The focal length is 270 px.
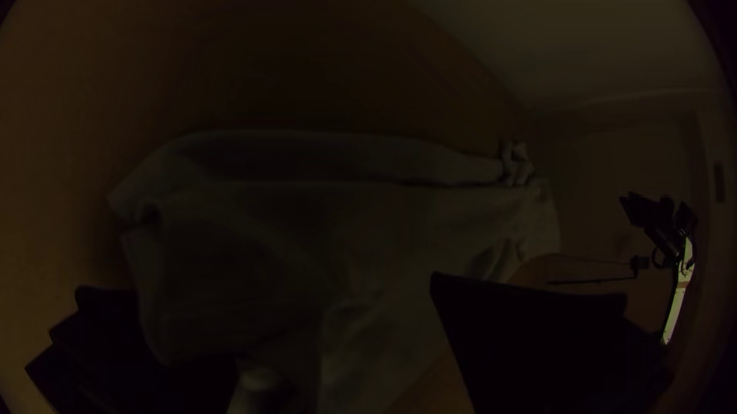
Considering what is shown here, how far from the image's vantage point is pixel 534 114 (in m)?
0.684

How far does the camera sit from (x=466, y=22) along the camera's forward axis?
1.110 ft

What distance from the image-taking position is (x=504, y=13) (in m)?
0.297

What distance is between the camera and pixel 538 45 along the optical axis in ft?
1.252

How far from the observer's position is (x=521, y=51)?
1.380 feet

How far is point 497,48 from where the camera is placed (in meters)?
0.420
